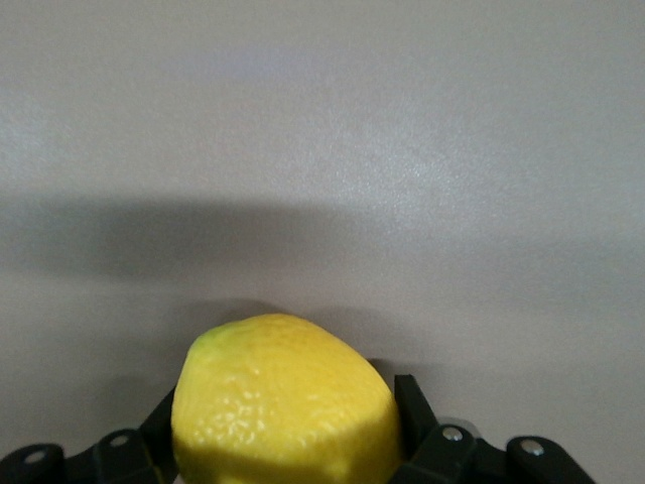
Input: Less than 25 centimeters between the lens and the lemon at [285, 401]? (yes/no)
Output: yes
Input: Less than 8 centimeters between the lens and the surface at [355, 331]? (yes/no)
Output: no
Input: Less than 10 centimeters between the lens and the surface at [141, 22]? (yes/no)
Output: no
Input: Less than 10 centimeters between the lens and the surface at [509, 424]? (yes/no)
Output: no
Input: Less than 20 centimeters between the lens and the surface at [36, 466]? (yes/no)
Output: yes
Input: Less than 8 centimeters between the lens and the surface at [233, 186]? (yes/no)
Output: no
